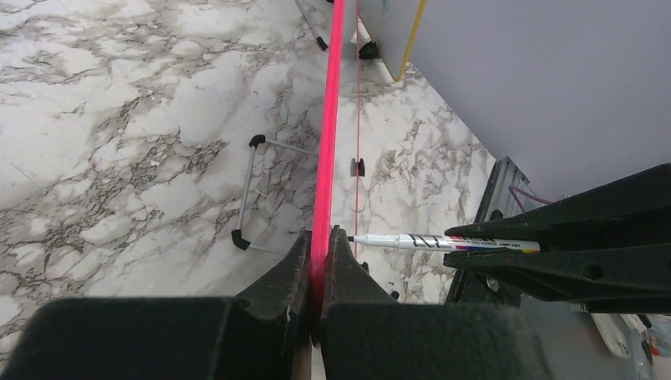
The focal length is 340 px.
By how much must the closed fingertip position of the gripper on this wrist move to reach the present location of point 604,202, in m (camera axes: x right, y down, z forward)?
(0.150, -0.014, 0.033)

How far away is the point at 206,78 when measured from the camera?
0.450 metres

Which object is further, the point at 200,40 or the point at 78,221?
the point at 200,40

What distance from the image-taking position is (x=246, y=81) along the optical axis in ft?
1.600

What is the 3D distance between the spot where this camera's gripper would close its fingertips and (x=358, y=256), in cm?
32.2

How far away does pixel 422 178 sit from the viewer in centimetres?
62.8

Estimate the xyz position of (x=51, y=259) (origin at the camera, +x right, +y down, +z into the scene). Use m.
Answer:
(-0.237, 0.054, 0.279)

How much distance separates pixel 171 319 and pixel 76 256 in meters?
0.332

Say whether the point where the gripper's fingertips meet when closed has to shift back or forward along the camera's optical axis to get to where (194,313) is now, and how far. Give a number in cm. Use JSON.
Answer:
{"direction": "back", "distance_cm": 11.6}

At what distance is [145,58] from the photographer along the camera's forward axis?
0.411 meters

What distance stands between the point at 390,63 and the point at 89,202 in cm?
54.5

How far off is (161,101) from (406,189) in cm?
38.8

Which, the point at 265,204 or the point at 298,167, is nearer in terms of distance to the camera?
the point at 265,204

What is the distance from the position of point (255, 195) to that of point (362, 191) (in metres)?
0.175

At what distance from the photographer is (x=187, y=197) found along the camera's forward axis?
36.5cm

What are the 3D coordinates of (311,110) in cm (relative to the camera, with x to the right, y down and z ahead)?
(-4.3, -13.1, 53.9)

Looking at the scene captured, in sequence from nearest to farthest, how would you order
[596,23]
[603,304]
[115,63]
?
[603,304] < [115,63] < [596,23]

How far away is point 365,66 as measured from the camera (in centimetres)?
69.0

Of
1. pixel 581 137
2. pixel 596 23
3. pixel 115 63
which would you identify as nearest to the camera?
pixel 115 63

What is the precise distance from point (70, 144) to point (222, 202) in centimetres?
15.2

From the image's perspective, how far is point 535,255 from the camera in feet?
0.647

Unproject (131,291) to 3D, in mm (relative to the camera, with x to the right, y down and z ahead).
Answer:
(-184, 87, 301)

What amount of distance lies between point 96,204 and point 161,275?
0.290ft

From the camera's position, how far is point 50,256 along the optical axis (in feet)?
0.916

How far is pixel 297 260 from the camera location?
0.107 meters

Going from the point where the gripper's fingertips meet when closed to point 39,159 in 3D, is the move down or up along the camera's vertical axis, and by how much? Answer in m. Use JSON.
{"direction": "up", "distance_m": 0.050}

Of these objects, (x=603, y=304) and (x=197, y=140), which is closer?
(x=603, y=304)
